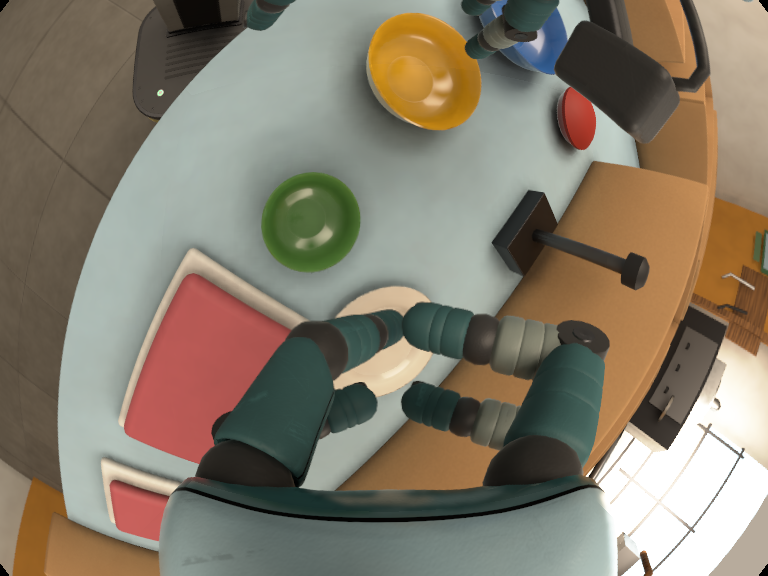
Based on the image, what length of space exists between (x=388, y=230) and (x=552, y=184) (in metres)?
0.343

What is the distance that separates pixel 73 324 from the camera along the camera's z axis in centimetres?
19.3

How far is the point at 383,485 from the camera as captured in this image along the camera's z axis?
434mm

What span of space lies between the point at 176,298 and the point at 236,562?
27.6 centimetres

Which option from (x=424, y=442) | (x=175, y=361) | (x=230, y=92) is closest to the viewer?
(x=230, y=92)

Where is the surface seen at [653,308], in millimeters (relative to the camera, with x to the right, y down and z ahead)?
(386, 29, 277)

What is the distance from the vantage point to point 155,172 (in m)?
0.200

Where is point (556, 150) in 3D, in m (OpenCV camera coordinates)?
(0.316, -0.252, 0.413)

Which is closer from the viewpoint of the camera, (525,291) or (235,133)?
(235,133)

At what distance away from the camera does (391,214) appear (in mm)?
329

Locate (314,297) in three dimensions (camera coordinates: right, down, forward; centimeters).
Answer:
(-8.1, 1.1, 32.6)

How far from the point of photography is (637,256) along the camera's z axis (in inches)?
9.85

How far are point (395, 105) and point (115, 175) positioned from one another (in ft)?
3.559

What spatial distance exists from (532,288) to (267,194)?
43.4cm

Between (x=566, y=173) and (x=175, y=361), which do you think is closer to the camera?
(x=175, y=361)

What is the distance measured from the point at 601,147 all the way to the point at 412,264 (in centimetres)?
57.7

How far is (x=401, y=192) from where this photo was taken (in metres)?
0.324

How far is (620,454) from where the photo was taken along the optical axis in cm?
163.3

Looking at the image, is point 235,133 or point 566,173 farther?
point 566,173

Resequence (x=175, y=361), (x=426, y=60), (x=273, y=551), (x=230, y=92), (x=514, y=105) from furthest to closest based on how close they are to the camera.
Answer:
(x=514, y=105) → (x=426, y=60) → (x=175, y=361) → (x=230, y=92) → (x=273, y=551)

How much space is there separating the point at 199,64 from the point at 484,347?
3.072 feet

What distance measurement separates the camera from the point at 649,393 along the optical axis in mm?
1196

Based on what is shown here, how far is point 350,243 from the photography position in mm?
280
